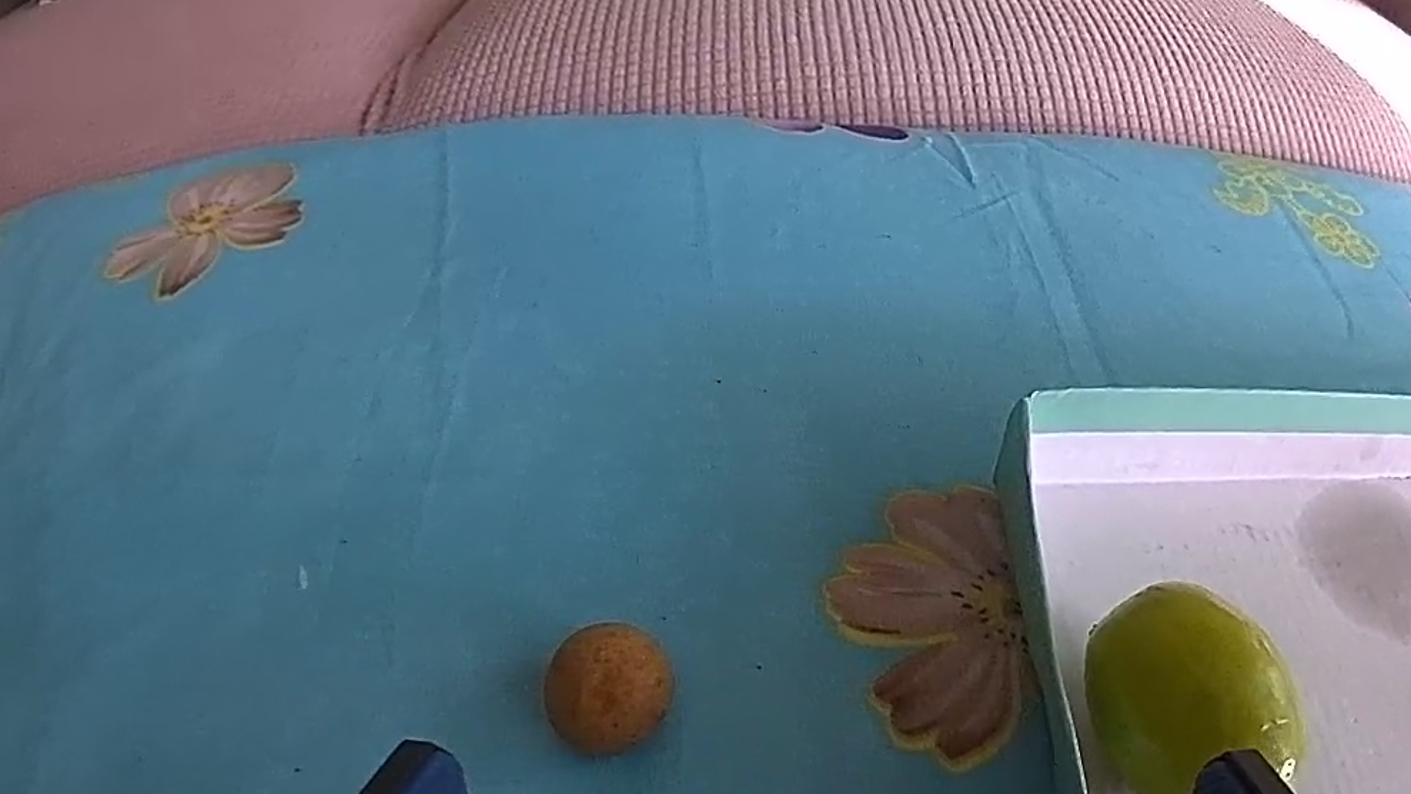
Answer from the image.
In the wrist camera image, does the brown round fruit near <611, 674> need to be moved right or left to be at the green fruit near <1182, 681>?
right

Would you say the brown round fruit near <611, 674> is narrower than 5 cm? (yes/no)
yes

